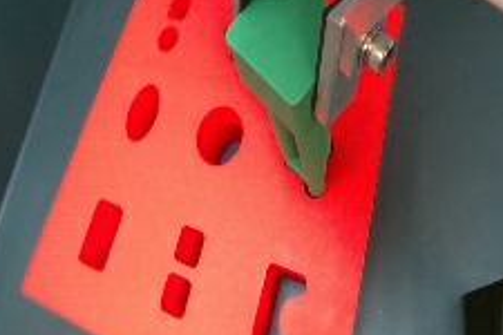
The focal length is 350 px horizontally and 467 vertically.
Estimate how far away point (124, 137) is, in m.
0.283
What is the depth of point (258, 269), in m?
0.230
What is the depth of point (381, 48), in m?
0.106
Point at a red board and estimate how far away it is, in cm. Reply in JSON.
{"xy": [177, 257], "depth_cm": 24.5}
